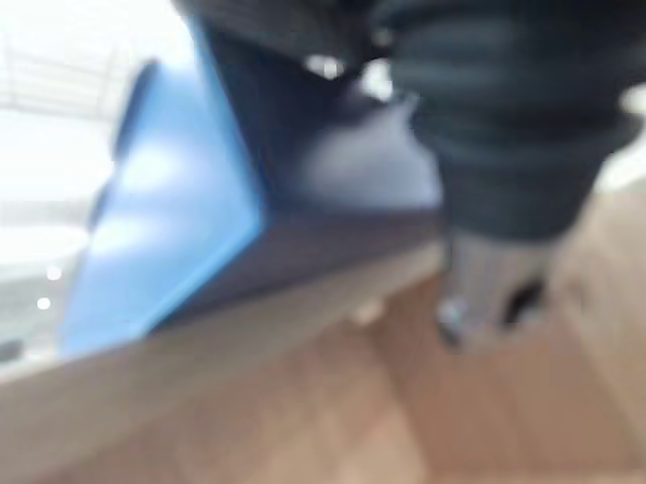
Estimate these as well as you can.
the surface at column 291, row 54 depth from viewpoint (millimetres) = 81
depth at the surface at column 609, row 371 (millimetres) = 157
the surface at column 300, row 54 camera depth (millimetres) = 77
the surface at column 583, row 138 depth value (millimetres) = 56
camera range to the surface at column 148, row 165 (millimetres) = 112
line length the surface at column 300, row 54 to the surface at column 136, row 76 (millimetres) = 65
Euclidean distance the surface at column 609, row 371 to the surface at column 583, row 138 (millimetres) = 158
